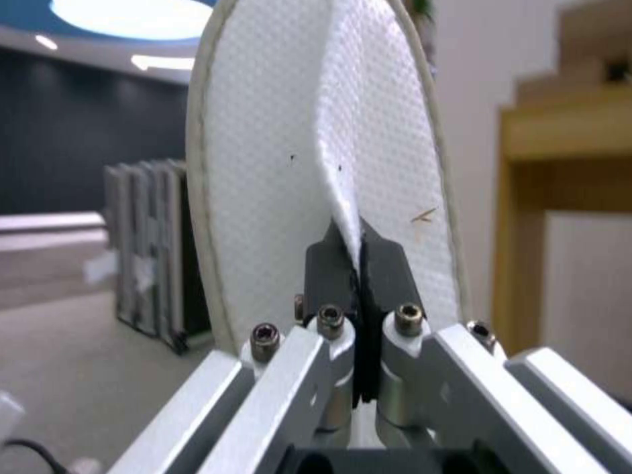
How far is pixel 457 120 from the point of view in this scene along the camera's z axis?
1.54m

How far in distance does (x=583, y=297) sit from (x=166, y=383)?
1.71 meters

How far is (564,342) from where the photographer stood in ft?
4.07

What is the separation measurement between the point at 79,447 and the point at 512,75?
1.92 meters

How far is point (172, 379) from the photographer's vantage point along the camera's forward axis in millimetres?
1424

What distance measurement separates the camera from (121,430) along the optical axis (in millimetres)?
1125

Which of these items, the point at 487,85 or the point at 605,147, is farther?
the point at 487,85

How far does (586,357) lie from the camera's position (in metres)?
1.19

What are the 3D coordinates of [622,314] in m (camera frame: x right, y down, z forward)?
(1.085, 0.205, 1.111)

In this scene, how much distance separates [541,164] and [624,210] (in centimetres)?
23.4

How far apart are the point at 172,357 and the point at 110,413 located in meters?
0.41

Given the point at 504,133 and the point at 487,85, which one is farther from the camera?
the point at 487,85

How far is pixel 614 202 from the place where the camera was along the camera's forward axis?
901mm

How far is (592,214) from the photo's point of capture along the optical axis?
94.4 cm

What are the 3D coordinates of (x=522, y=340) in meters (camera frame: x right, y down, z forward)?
(0.564, 0.211, 0.861)

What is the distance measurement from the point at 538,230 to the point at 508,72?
0.68 metres

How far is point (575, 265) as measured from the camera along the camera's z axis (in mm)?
1212

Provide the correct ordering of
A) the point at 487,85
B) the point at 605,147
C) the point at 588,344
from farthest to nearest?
the point at 487,85 > the point at 588,344 > the point at 605,147

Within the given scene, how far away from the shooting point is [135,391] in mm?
1314

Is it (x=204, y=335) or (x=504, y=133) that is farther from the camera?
(x=204, y=335)

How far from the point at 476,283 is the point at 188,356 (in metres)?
1.41

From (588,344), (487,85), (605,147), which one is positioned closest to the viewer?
(605,147)

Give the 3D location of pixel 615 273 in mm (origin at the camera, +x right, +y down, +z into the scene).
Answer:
(1071, 97, 1122)
